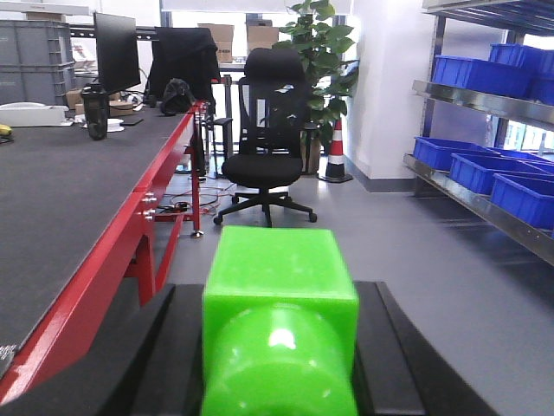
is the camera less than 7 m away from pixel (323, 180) Yep
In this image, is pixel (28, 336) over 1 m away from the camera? Nope
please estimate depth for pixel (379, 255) 2.38 m
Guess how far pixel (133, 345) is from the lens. 0.09 m
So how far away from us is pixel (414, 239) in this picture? 2.56 m
